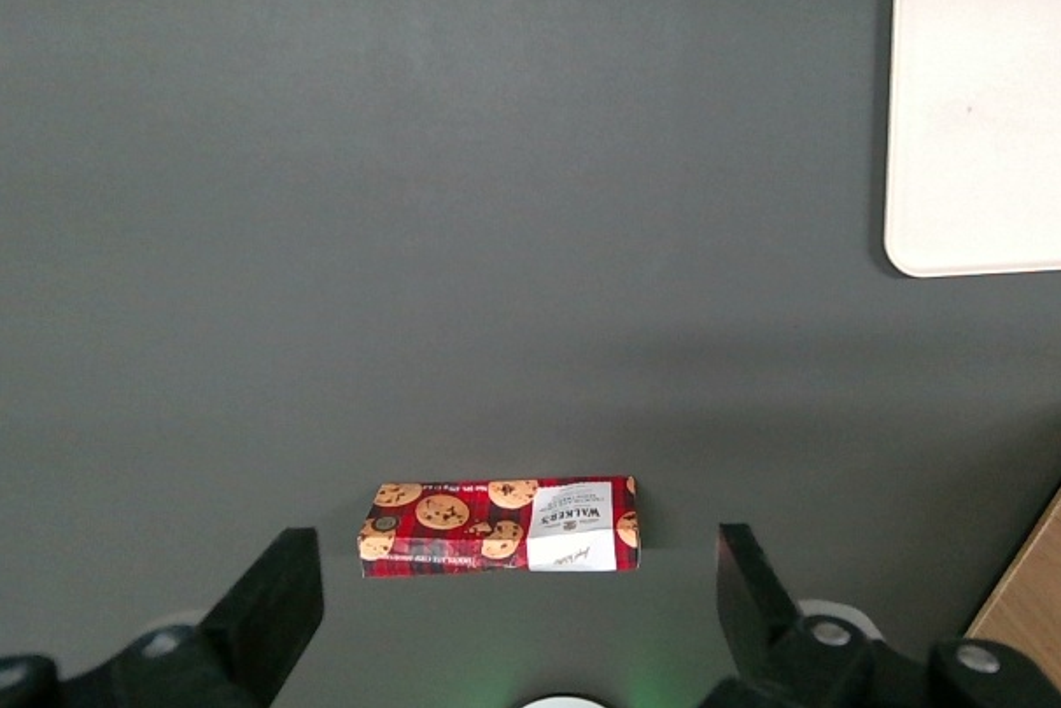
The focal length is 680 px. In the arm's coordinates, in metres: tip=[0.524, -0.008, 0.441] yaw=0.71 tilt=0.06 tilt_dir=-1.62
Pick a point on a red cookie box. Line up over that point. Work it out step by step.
Red cookie box: pixel (501, 524)
Spot straight below the gripper: (566, 267)
Gap right in the image ≈ -0.056 m
Gap up in the image ≈ -0.218 m
Image right, in the arm's axes = (cos(yaw), sin(yaw)) = (cos(0.71), sin(0.71)) = (0.758, 0.652)
Image up, in the arm's axes = (-sin(yaw), cos(yaw)) = (-0.652, 0.758)
Move = gap right · image right + gap up · image up = -0.056 · (0.758, 0.652) + (-0.218) · (-0.652, 0.758) = (0.100, -0.202) m
Goal = tip + move = (0.524, -0.008) + (0.100, -0.202) = (0.624, -0.210) m
Distance to move = √(0.100² + (-0.202)²) = 0.225 m
Lined up before moving (within 0.02 m)? 0.225 ≥ 0.02, so no
